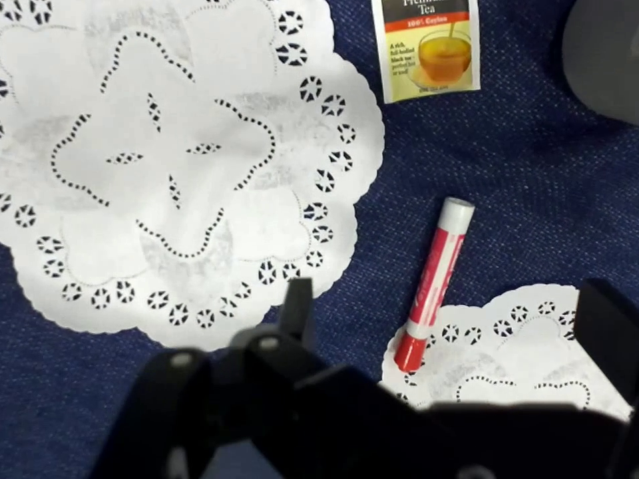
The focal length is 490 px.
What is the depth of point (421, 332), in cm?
30.6
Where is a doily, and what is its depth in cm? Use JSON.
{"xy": [156, 150], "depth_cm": 27.2}
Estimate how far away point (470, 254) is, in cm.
30.7
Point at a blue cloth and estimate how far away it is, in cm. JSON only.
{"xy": [630, 205], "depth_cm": 31.1}
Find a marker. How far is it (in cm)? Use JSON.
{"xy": [458, 210], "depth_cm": 28.2}
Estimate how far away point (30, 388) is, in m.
0.320
